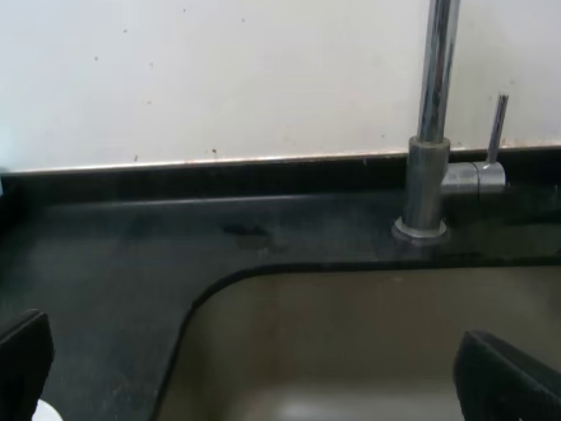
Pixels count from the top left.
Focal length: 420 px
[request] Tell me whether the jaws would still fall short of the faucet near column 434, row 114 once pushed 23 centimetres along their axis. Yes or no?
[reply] Yes.
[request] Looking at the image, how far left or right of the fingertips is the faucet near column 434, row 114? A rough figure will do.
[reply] 14 centimetres right.
